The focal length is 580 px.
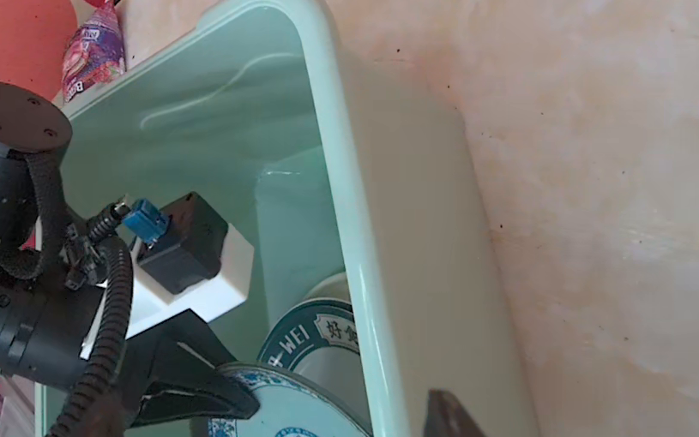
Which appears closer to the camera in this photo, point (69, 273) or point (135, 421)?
point (69, 273)

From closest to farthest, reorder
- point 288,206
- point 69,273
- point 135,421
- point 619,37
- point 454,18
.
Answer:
point 69,273, point 135,421, point 619,37, point 454,18, point 288,206

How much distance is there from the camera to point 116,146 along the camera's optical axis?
391mm

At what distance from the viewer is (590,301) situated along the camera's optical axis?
367 millimetres

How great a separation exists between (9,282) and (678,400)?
0.334 m

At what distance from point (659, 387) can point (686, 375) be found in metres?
0.015

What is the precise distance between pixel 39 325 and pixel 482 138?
0.288 metres

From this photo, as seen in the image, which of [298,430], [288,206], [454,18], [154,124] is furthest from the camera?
[288,206]

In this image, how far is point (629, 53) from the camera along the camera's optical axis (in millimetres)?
353

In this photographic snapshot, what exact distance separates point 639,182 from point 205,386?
0.258 meters

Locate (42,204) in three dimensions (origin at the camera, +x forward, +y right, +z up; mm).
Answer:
(228, -129, 5)

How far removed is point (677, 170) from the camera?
342mm

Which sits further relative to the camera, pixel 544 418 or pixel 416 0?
pixel 416 0

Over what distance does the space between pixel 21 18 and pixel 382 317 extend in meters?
0.682

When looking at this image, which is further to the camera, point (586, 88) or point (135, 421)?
point (586, 88)

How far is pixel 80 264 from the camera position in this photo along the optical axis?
247 millimetres

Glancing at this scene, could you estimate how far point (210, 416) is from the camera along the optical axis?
0.307 metres

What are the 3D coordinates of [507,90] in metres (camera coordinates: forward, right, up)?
(0.392, 0.102, 0.081)

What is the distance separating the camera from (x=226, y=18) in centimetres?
26.9

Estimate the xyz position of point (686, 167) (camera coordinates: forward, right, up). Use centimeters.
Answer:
(34.0, 17.8, 2.9)

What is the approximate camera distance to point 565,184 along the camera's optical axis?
0.373 metres

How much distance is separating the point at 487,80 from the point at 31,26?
0.604m

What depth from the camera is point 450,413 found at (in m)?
0.102
